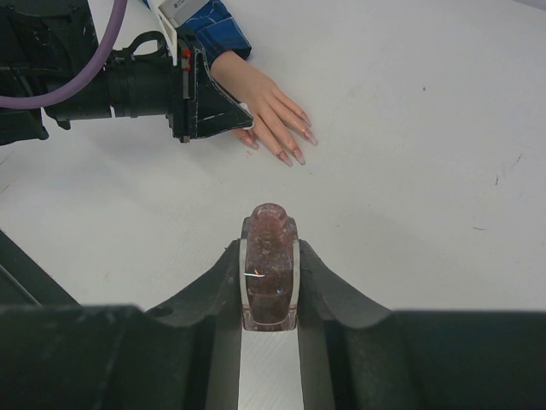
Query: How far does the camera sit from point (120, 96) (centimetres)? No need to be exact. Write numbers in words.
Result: Thirty-one centimetres
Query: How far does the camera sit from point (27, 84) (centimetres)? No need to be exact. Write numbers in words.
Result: Twenty-seven centimetres
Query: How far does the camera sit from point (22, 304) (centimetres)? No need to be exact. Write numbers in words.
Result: Forty-one centimetres
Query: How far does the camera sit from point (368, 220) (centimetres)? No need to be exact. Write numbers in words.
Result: Forty centimetres
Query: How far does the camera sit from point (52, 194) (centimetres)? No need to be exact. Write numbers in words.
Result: Forty-six centimetres
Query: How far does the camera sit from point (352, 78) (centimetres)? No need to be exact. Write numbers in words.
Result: Forty-seven centimetres
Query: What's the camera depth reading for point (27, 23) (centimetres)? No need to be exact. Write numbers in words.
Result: Twenty-four centimetres
